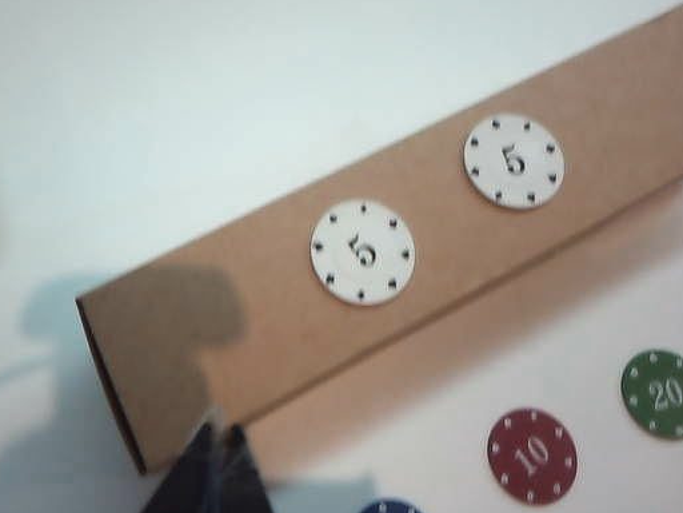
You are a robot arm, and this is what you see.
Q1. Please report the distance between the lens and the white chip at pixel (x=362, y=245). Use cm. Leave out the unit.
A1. 22.3

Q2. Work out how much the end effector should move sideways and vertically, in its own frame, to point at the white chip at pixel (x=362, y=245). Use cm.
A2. right by 4.0; down by 4.1

